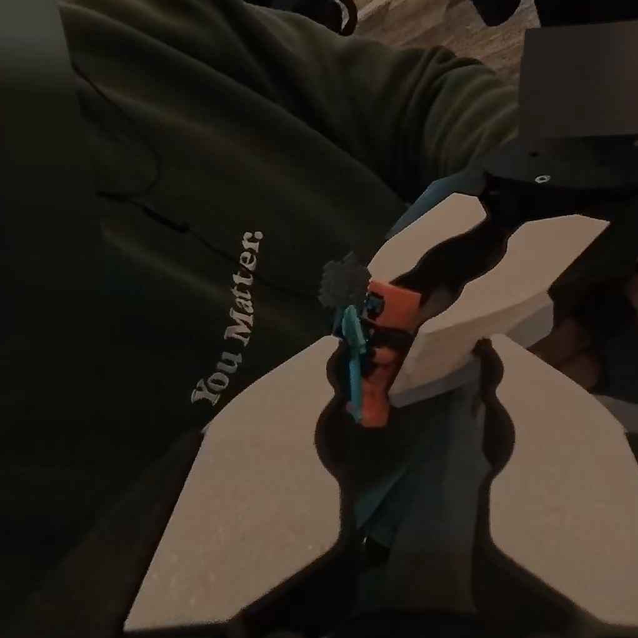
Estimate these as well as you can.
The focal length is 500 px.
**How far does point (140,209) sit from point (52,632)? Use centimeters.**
29.9

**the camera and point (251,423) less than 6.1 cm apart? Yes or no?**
no

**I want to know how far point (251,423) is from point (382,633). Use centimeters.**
31.6

